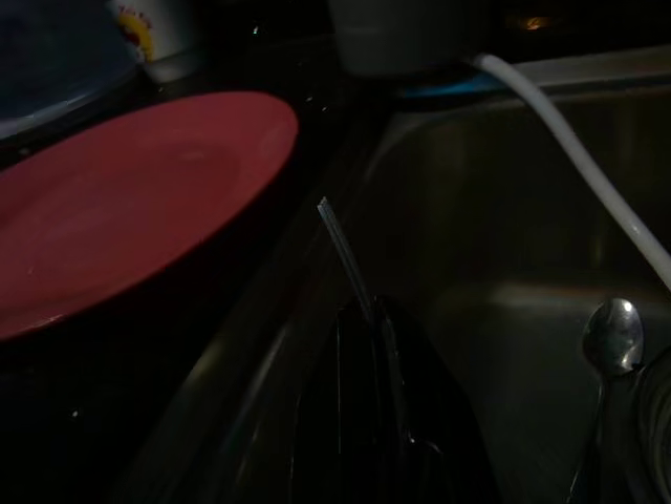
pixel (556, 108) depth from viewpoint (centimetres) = 27.8
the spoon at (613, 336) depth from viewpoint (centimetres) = 32.4
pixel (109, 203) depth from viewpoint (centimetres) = 24.1
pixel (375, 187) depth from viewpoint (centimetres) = 26.3
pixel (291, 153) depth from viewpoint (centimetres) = 18.1
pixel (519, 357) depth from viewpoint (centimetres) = 34.0
